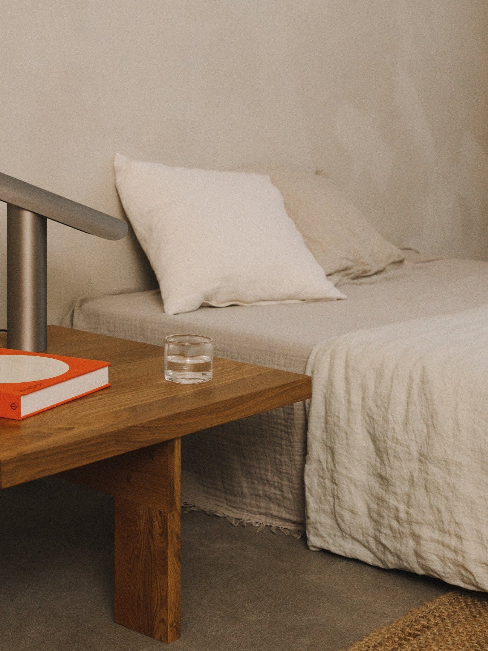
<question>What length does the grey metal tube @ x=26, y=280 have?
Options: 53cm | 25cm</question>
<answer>25cm</answer>
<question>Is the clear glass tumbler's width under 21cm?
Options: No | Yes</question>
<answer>Yes</answer>
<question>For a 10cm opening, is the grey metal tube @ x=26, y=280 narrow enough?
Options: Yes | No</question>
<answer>Yes</answer>
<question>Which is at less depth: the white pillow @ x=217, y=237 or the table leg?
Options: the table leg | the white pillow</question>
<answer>the table leg</answer>
